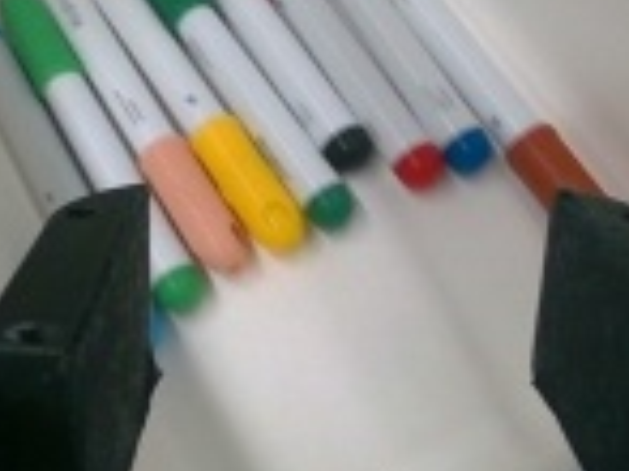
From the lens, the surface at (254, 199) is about 0.277 m away.
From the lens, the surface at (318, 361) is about 0.275 m away.
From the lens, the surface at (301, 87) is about 0.292 m away.
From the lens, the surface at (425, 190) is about 0.289 m away.
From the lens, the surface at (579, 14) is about 0.260 m away.
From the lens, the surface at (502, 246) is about 0.281 m away.
